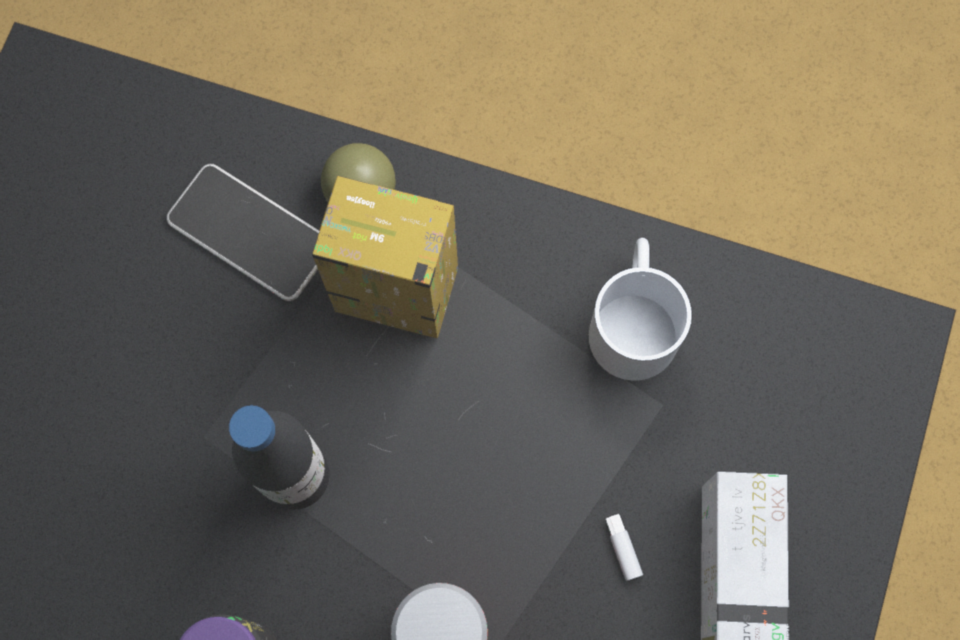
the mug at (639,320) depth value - 1.22 m
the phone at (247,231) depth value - 1.24 m
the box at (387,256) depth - 1.06 m
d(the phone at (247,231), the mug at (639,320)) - 0.36 m
